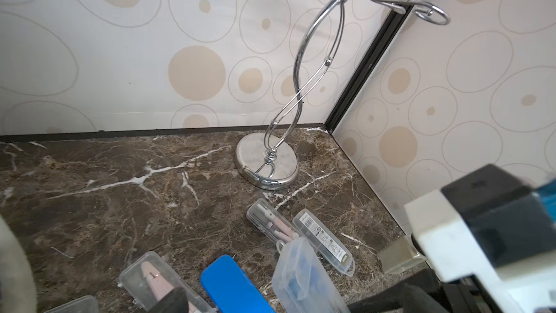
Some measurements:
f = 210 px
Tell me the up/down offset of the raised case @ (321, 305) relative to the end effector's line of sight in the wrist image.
Just 0.036 m down.

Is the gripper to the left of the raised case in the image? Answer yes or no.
Yes.

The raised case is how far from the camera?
It's 0.130 m away.

